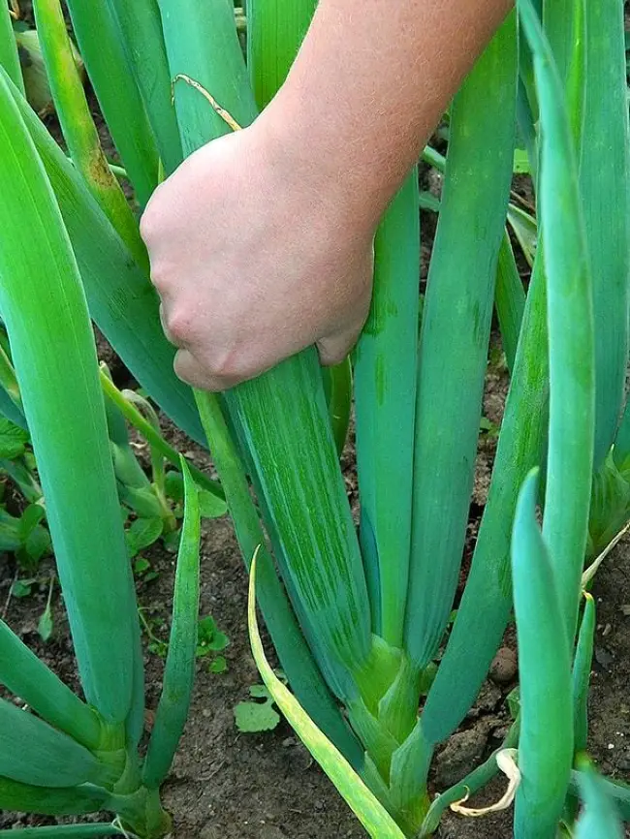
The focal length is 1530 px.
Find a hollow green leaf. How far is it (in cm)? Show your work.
Position in the image: (458, 337)
Endpoints: (420, 667), (512, 17)
Apparent span = √((512 - 420)² + (667 - 17)²) = 656 px
Actual span ≈ 25.0 cm
Distance from the camera = focal length · actual span / apparent span = 1530 · 25.0 / 656 = 58.3 cm
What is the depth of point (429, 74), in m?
0.49
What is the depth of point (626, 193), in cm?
61.0
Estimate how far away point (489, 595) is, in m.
0.57
